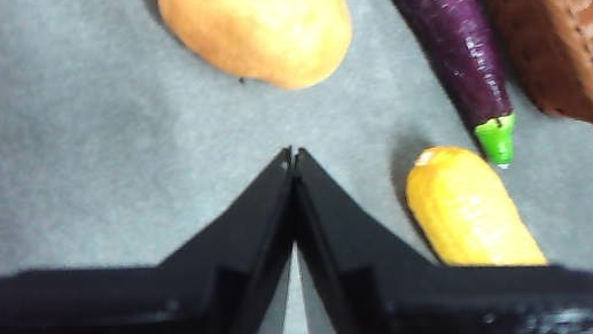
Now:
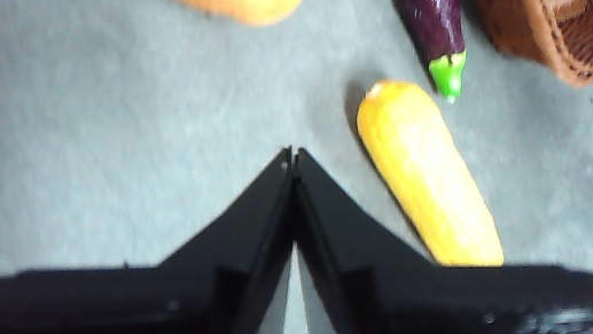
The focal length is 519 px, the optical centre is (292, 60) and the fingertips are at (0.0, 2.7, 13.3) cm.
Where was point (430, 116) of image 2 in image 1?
[490, 184]
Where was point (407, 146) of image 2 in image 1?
[469, 219]
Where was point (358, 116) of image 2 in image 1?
[407, 187]
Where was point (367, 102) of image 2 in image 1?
[417, 171]
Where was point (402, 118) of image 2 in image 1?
[459, 188]
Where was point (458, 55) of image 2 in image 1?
[506, 115]
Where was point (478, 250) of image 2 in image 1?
out of view
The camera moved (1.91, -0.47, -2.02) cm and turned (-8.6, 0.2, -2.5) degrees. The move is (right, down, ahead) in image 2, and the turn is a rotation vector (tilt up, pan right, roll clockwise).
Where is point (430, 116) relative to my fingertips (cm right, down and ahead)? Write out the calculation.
Same point in image 1: (490, 184)
Lens distortion: small
Corrected for the turn = (490, 184) rotated by (8.6, -0.2, 2.5) degrees = (479, 112)
Disparity in x = 479 - 430 = 49 px
Pixels from centre = 479 - 292 = 187 px
Depth = (focal length * move right - pixels from centre * move ahead) / disparity = (519 * 1.91 - 187 * (-2.02)) / 49 = (991.29 - (-377.74)) / 49 = 1369.03 / 49 = 27.9 cm
Right of the camera = (x - centre x) * depth / focal length = (430 - 292) * 27.9 / 519 = 7.4 cm
Down from the camera = (y - centre y) * depth / focal length = (116 - 60) * 27.9 / 519 = 3.0 cm
Offset = (right, down, depth) - fingertips = (7.4, 3.0, 27.9) - (0.0, 2.7, 13.3) = (7.4, 0.3, 14.6) cm
Between the fingers? no
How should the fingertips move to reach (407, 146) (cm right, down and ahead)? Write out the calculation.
Same point in image 1: (469, 219)
Lens distortion: small
Corrected for the turn = (469, 219) rotated by (8.6, -0.2, 2.5) degrees = (456, 144)
Disparity in x = 456 - 407 = 49 px
Pixels from centre = 456 - 292 = 164 px
Depth = (focal length * move right - pixels from centre * move ahead) / disparity = (519 * 1.91 - 164 * (-2.02)) / 49 = (991.29 - (-331.28)) / 49 = 1322.57 / 49 = 27.0 cm
Right of the camera = (x - centre x) * depth / focal length = (407 - 292) * 27.0 / 519 = 6.0 cm
Down from the camera = (y - centre y) * depth / focal length = (146 - 60) * 27.0 / 519 = 4.5 cm
Offset = (right, down, depth) - fingertips = (6.0, 4.5, 27.0) - (0.0, 2.7, 13.3) = (6.0, 1.8, 13.7) cm
Between the fingers? no
